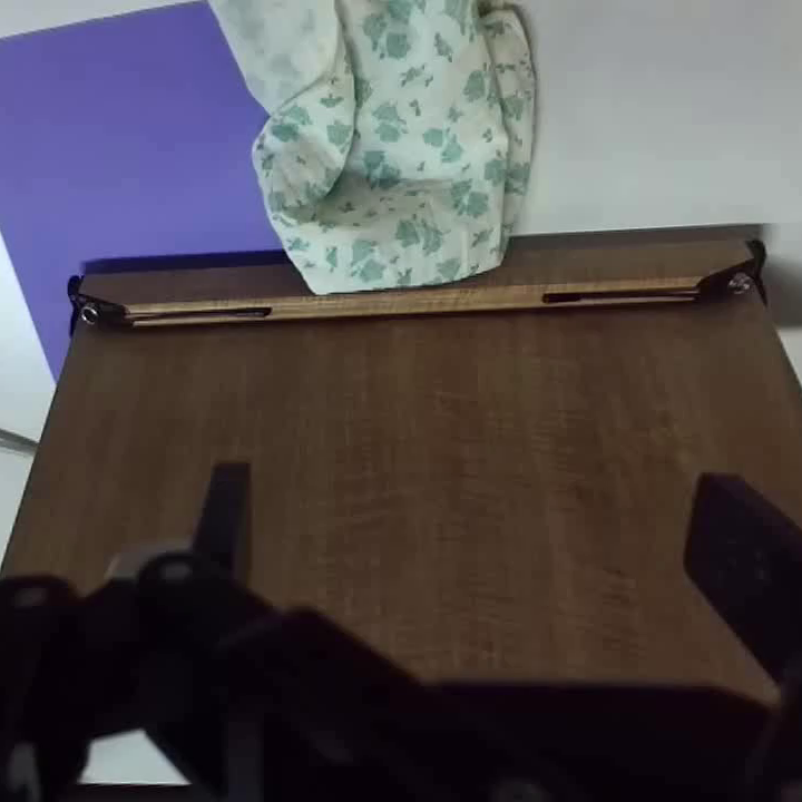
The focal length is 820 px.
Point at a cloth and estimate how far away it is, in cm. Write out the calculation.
Position in the image: (389, 81)
Edges: (253, 147), (530, 147)
Apparent size = 530 - 253 = 277 px
Real size ≈ 15.2 cm
Depth = focal length × real size / apparent size = 820 × 15.2 / 277 = 45.0 cm
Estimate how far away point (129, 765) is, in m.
0.755
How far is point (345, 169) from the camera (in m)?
0.465
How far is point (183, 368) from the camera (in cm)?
46.4
